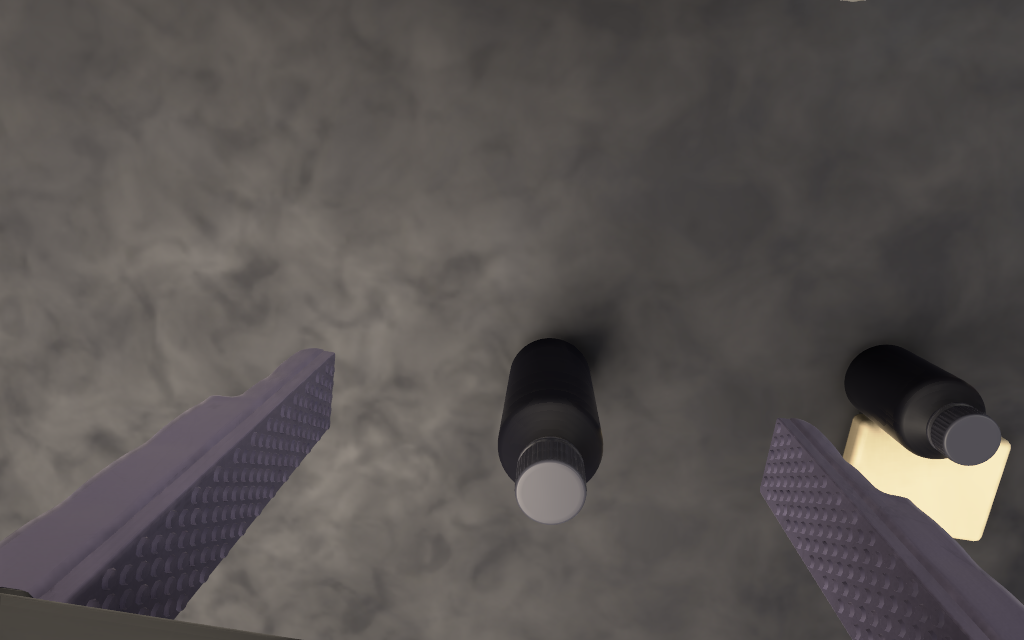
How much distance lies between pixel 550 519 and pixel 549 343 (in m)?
0.129

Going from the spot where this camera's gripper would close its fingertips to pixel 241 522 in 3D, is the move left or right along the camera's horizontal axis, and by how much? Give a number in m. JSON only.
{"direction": "left", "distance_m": 0.068}

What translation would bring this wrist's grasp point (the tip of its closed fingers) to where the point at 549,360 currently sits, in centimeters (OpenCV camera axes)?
(0.7, -1.1, 13.0)

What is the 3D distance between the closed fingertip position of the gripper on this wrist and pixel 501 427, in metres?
0.086

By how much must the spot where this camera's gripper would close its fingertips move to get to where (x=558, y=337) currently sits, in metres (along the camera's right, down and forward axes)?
(0.014, -0.020, 0.175)

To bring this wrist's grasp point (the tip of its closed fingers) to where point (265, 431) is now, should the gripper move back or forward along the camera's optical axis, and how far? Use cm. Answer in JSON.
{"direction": "back", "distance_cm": 5.1}

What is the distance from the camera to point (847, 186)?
1.166ft

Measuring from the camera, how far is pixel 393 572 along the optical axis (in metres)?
0.419

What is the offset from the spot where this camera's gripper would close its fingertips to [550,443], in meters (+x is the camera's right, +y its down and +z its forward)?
(0.003, 0.016, 0.055)

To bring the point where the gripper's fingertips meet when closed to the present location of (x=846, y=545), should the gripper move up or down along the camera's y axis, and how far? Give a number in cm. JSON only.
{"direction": "down", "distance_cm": 1.9}

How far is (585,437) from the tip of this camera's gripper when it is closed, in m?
0.078

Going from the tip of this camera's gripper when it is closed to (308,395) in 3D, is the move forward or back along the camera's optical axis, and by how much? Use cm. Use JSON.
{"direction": "back", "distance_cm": 2.3}

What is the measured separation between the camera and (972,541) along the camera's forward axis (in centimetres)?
39.6

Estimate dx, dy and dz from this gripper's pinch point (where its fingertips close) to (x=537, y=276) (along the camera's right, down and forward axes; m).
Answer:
(0.003, -0.053, 0.168)

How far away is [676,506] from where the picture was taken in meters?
0.400

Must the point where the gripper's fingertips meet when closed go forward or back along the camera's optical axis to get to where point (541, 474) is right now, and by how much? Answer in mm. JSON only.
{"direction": "forward", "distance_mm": 42}

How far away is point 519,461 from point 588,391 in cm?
6.6

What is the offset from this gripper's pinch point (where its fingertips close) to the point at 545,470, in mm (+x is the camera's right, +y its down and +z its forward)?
(1, 23, 42)

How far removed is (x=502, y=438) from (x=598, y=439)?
0.128 feet

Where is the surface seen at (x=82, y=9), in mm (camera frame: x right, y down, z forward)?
(-218, -158, 355)
